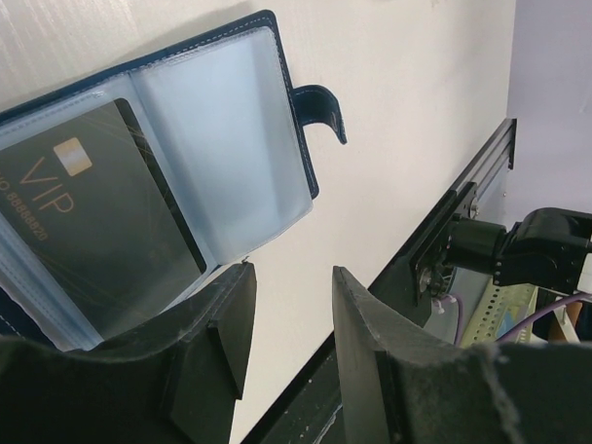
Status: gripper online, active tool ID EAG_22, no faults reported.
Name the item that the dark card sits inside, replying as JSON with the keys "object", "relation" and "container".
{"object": "dark card", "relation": "in", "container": "card holder"}

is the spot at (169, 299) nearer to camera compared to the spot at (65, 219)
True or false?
False

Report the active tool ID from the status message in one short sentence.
The active tool ID is EAG_22.

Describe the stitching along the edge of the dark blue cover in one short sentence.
A line of stitching runs along the edge of the dark blue cover.

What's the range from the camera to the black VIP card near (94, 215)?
The black VIP card near (94, 215) sits about 13.8 cm away.

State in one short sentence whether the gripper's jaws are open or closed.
The gripper's jaws are open, with a gap between them.

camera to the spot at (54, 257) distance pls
That's 13.0 cm.

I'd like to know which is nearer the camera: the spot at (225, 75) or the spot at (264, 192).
The closer one is the spot at (225, 75).

